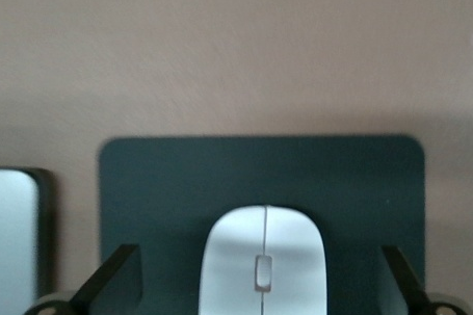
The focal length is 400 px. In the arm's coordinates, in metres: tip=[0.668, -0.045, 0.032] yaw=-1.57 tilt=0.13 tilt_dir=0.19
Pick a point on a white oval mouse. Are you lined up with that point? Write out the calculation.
White oval mouse: at (264, 289)
Going straight down, the gripper lands at: (263, 254)
Offset right in the picture: about 0.000 m
Offset up in the picture: about -0.016 m
Picture right, in the arm's axes = (cos(yaw), sin(yaw)) = (cos(-1.57), sin(-1.57)) = (0.001, -1.000)
Picture up, in the arm's axes = (-sin(yaw), cos(yaw)) = (1.000, 0.001)
Move = offset right * picture right + offset up * picture up = 0.000 * (0.001, -1.000) + (-0.016) * (1.000, 0.001) = (-0.016, 0.000) m
New position = tip + move = (0.668, -0.045) + (-0.016, 0.000) = (0.652, -0.045) m
Length of the move = sqrt((-0.016)^2 + 0.000^2) = 0.016 m
Lined up (within 0.02 m)? 0.016 < 0.02, so yes
